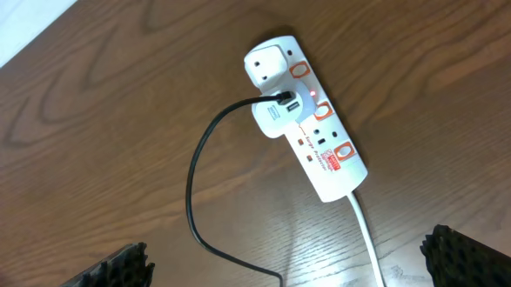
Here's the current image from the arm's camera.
1. How deep is the white adapter at pixel (279, 70) relative to the fingertips, in the gripper's pointing direction?
A: 11 inches
B: 17 inches
C: 6 inches
A
2. Which way, up or down in its own camera frame, should the end effector shift to point directly at the white adapter at pixel (279, 70)?
A: down
B: up
B
